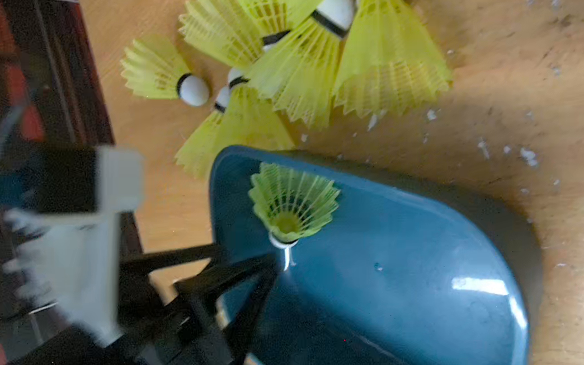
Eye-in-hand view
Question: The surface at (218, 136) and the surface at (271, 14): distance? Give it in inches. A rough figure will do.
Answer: Estimated: 4 inches.

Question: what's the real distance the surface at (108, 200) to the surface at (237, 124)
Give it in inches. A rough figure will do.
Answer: It comes to 5 inches.

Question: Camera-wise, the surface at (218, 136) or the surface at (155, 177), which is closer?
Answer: The surface at (218, 136) is closest.

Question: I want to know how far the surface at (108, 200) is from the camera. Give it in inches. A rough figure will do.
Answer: Maybe 8 inches.

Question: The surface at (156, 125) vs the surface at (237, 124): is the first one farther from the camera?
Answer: yes

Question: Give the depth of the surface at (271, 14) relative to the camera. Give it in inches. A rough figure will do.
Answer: Somewhere near 11 inches.

